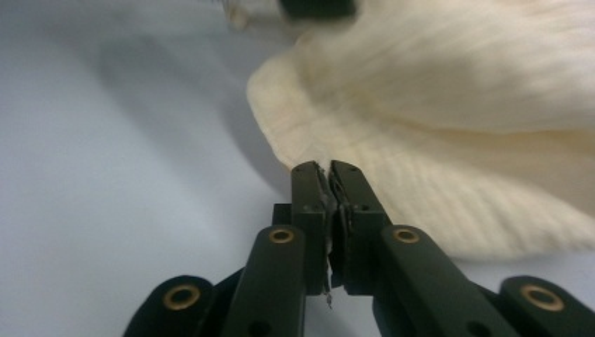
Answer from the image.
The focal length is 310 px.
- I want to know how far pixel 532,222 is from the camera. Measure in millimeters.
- 100 mm
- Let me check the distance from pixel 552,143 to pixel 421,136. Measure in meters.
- 0.050 m
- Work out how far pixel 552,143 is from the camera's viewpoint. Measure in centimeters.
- 12.1 cm
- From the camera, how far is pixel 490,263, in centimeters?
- 10.1 cm
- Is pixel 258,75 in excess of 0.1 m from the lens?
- Yep
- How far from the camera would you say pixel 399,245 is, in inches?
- 2.6 in
